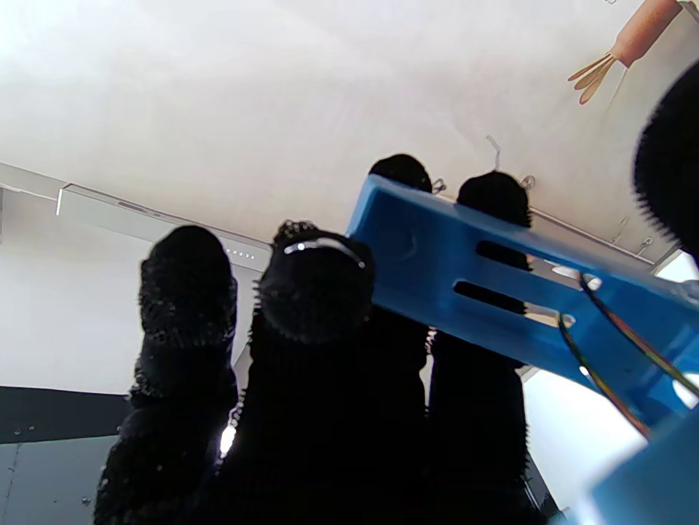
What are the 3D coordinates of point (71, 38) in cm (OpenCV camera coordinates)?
(-33.2, -26.9, 48.5)

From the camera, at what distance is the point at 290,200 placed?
2.185 ft

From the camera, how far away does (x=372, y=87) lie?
0.57 metres

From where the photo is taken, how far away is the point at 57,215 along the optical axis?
24.52 inches

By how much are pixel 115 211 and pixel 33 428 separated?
6.064 feet

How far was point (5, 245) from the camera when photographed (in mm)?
638

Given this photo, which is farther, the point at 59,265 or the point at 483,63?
the point at 59,265

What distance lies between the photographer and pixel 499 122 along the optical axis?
63.1 centimetres

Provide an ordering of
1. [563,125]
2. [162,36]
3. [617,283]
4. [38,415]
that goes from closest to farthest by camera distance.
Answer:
1. [617,283]
2. [162,36]
3. [563,125]
4. [38,415]

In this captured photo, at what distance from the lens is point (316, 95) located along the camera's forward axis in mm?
569

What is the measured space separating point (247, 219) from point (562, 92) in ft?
1.80

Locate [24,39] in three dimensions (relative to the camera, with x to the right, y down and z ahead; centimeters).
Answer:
(-38.3, -26.4, 47.7)

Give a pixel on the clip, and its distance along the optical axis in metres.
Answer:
(496, 284), 0.099 metres

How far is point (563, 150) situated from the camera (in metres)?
0.68

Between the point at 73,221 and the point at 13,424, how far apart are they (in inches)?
70.91

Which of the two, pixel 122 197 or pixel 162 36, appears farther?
pixel 122 197

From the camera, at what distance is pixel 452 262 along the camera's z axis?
0.10 m

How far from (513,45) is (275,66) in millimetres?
341
